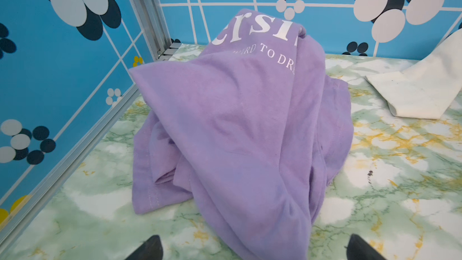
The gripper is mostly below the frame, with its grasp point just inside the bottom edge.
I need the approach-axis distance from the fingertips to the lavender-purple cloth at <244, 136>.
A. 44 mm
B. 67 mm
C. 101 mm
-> C
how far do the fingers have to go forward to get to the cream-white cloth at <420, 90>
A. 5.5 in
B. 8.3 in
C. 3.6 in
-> B
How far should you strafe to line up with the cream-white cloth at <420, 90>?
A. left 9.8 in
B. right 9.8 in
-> B
